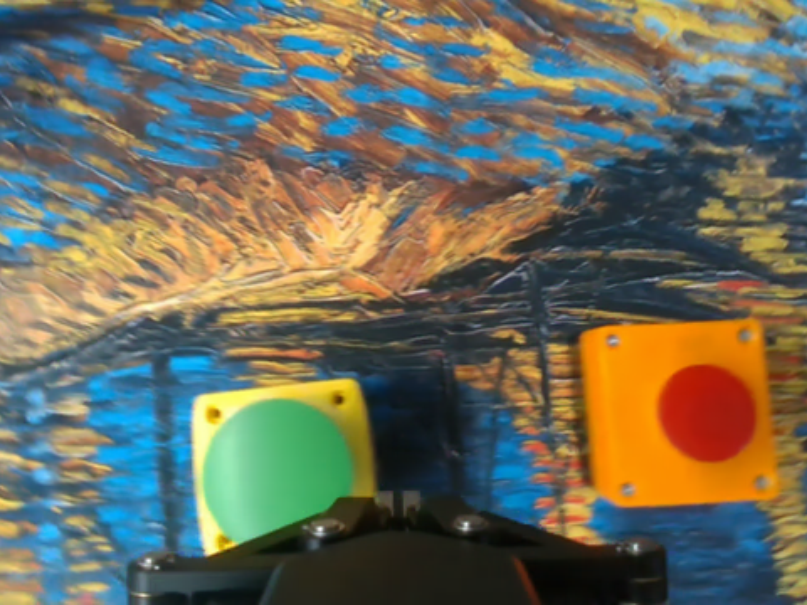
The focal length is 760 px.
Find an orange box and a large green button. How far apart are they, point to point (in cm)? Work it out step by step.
Orange box: pixel (673, 375), depth ≈ 31.1 cm
Large green button: pixel (278, 471), depth ≈ 29.7 cm
Gap across the image ≈ 16.3 cm
Depth gap = 31.1 - 29.7 = 1.4 cm
Distance = √(gap across the image² + depth gap²) = √(16.3² + 1.4²) = 16.4 cm
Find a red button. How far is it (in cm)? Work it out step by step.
Position in the image: (706, 402)
Edges: (706, 365), (706, 461)
Size in pixels = 461 - 365 = 96 px
Physical size ≈ 3.8 cm
Distance from the camera = focal length × physical size / size in pixels = 760 × 3.8 / 96 = 30.1 cm
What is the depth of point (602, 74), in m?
0.41
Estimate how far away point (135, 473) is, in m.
0.38
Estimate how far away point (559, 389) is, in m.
0.39
